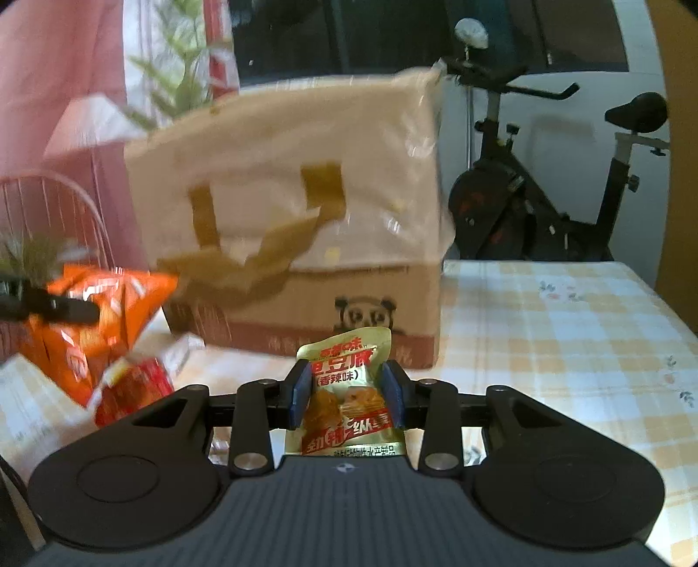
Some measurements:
Is the spot at (545,141) nearer to the point the photo was taken from than the spot at (351,217)? Reply YES or NO.
NO
How far from the camera would you say the spot at (352,354) is? Roughly is fine. Reply in plain English.
13 cm.
What distance separates the spot at (263,394) from the camera? Roughly is fine. Reply in plain English.
9 cm.
How far off is the spot at (391,244) from whoever took this picture? Roughly is fine. Reply in plain English.
It's about 21 cm away.
How far does the spot at (536,158) lie from the point of view of this shot? Roughly is fine. Reply in plain English.
Roughly 116 cm from the viewpoint.
Range to the spot at (325,12)? Roughly is fine. Reply in plain English.
About 113 cm from the camera.
Tell me how far it is between the spot at (545,141) and the spot at (352,354). Roughly is fine. Reply in plain English.
approx 143 cm
